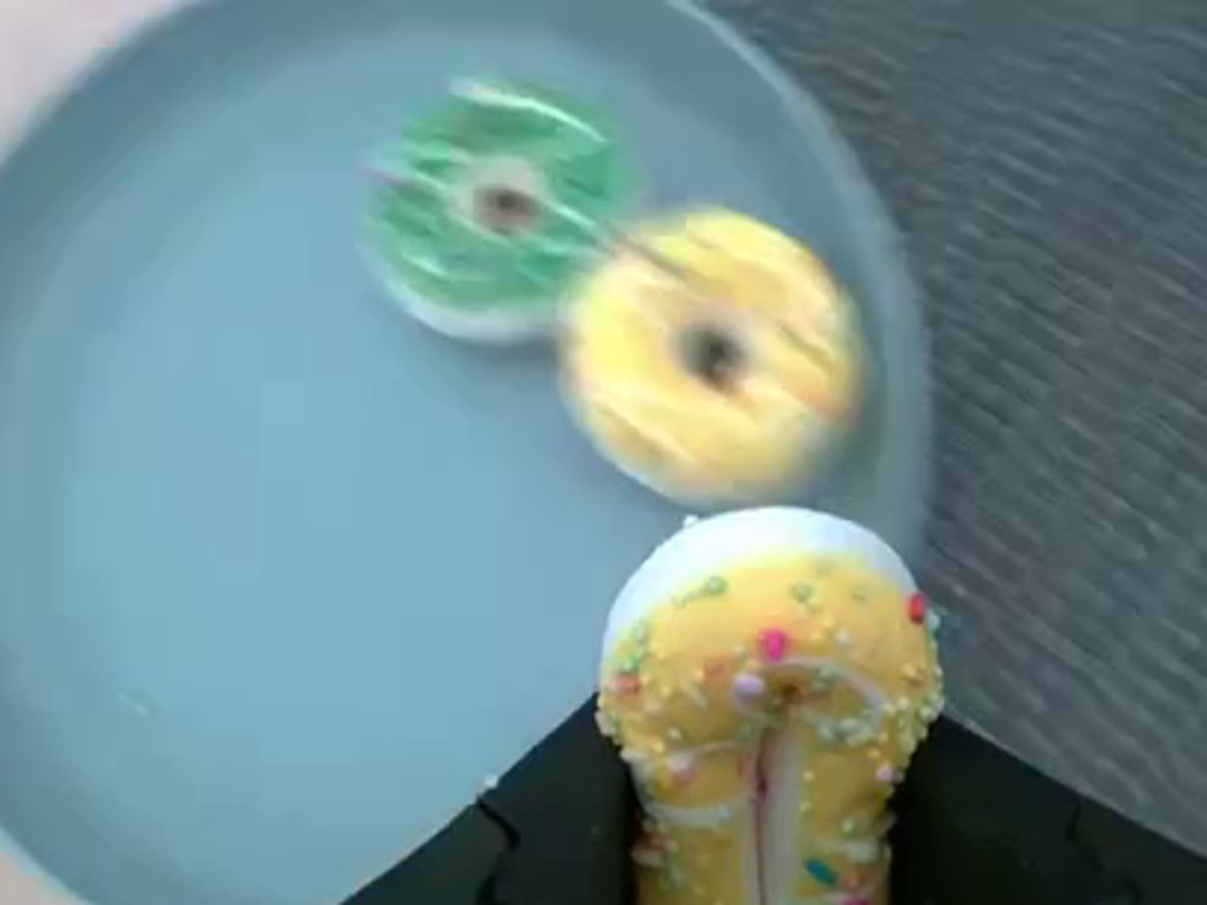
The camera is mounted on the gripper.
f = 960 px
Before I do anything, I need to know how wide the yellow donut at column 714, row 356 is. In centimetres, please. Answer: 5.5cm
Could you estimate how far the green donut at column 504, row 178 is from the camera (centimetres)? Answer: 19.2cm
